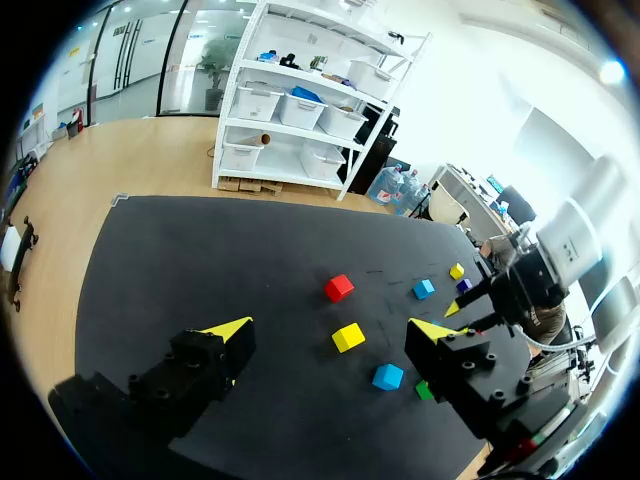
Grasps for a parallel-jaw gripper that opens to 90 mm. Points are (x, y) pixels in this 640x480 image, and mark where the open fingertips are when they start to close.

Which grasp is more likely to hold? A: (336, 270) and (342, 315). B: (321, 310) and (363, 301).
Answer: A

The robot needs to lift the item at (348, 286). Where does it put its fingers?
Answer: [[315, 296], [355, 286]]

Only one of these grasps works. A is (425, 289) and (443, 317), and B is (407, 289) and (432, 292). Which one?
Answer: B

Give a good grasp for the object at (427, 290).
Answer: [[410, 277], [429, 307]]

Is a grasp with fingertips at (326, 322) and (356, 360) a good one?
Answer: Yes

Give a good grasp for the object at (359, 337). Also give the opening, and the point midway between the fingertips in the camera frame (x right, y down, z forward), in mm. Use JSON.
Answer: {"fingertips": [[338, 325], [352, 355]], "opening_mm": 49, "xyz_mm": [22, 140, 284]}

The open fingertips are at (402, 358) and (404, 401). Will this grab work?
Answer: No

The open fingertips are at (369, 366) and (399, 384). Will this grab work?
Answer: Yes

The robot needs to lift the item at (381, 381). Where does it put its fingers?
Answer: [[379, 395], [386, 363]]

